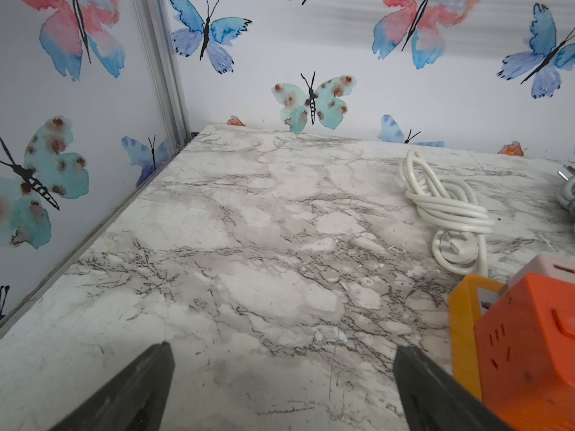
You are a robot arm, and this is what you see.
**Question:** Teleop check — nudging the hand 7 millimeters forward, would it still be short of the orange cube at <550, 333>?
**Answer:** yes

**Question:** Which direction, left or right, aligns the end effector with the orange cube at <550, 333>?
**Answer:** right

